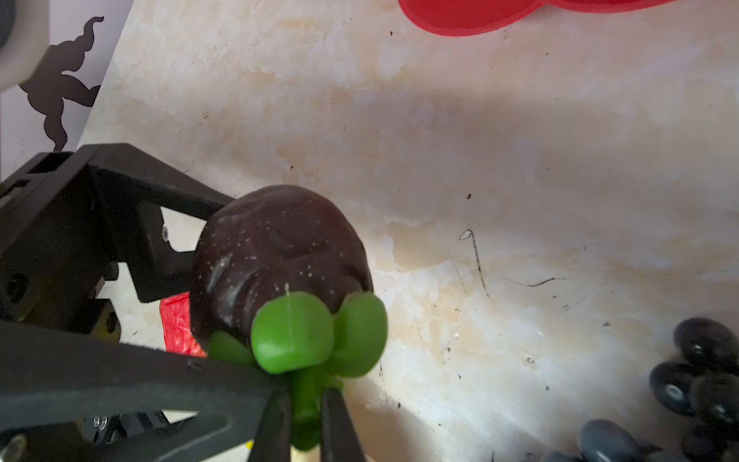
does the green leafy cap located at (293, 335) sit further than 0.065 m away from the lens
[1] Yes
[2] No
1
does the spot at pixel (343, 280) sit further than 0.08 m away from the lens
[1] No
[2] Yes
2
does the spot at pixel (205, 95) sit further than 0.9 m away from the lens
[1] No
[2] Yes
1
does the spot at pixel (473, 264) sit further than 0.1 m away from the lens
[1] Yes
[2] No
1
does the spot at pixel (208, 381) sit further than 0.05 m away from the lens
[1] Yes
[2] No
1
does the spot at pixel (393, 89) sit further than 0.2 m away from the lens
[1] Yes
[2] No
1
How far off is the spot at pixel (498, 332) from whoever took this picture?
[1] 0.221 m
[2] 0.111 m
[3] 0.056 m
1
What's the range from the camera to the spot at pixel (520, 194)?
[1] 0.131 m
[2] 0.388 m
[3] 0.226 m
3
